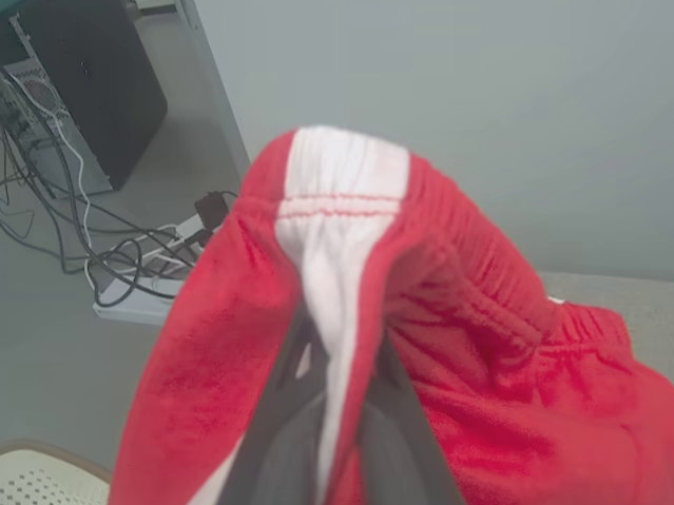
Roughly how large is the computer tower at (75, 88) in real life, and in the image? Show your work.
Actual span ≈ 45.1 cm
Opposite edges: (26, 0), (126, 178)
Span in pixels = √((126 - 26)² + (178 - 0)²) = 204 px
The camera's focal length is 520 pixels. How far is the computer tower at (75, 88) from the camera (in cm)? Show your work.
Distance = focal length × actual span / span in pixels = 520 × 45.1 / 204 = 115.0 cm
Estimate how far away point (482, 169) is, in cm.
57.3
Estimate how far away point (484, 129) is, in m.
0.541
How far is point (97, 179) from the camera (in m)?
1.293
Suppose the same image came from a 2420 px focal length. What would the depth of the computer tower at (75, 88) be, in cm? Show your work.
Distance = focal length × actual span / span in pixels = 2420 × 45.1 / 204 = 535.0 cm
